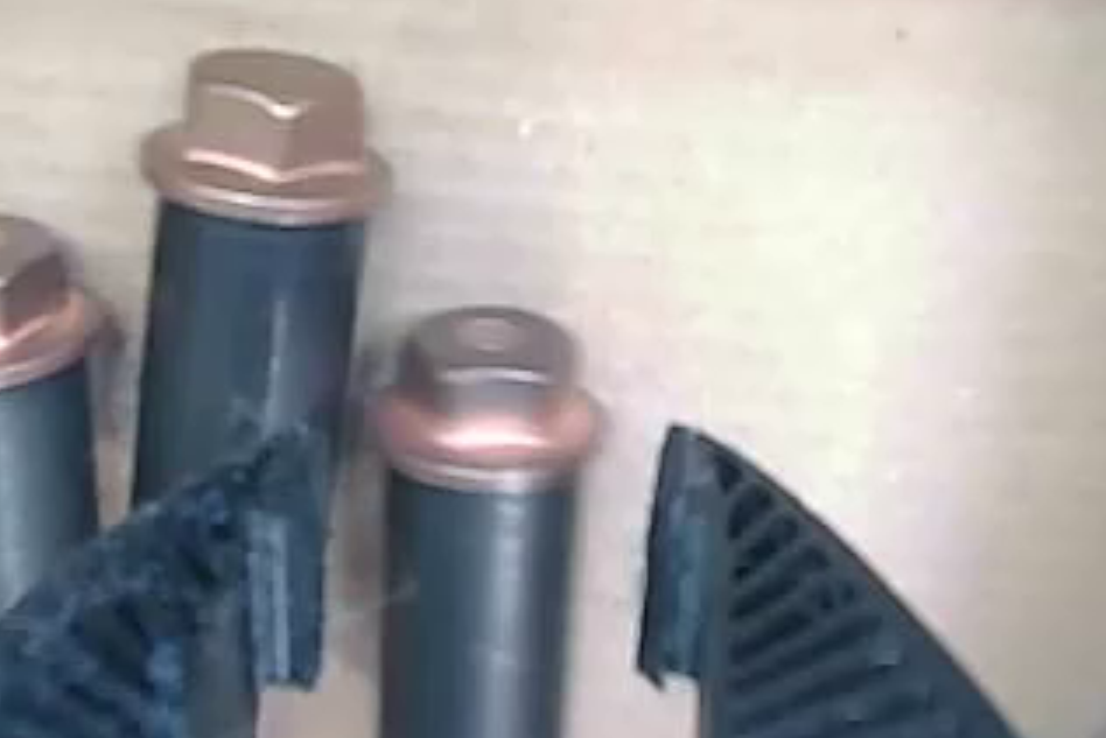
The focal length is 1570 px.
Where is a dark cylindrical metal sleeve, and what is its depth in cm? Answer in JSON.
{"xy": [477, 557], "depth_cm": 13.3}
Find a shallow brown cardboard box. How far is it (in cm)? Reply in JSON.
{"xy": [992, 92], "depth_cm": 14.1}
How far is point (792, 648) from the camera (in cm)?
10.2
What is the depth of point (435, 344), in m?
0.134
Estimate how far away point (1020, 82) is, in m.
0.140
